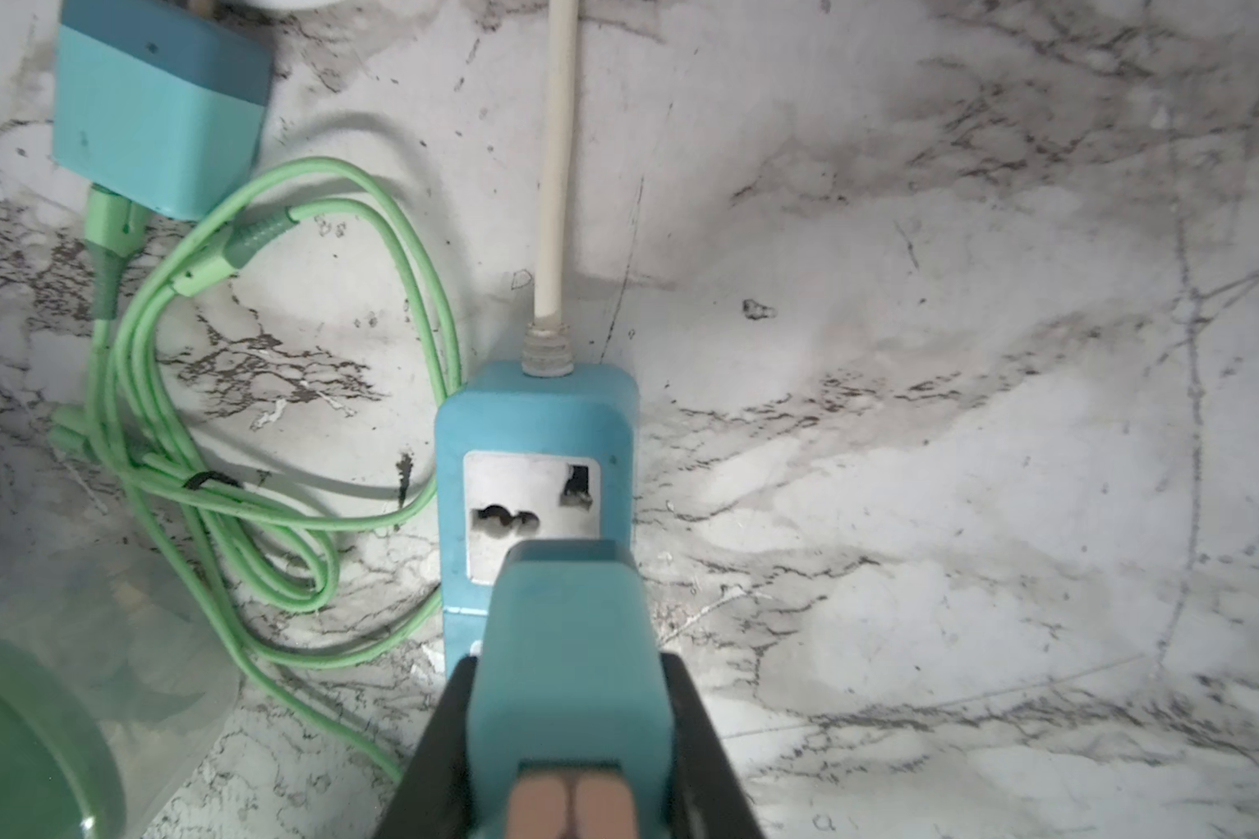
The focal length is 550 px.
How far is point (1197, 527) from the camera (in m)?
0.140
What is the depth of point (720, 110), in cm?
13.8
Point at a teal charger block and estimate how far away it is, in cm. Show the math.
Pixel: (163, 83)
Endpoints: (108, 189), (186, 10)
Size in the image = sqrt((186 - 108)**2 + (189 - 10)**2) = 195 px
Actual size ~ 4.7 cm
Distance from the camera = focal length * actual size / size in the image = 550 * 4.7 / 195 = 13.3 cm
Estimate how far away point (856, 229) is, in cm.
13.9
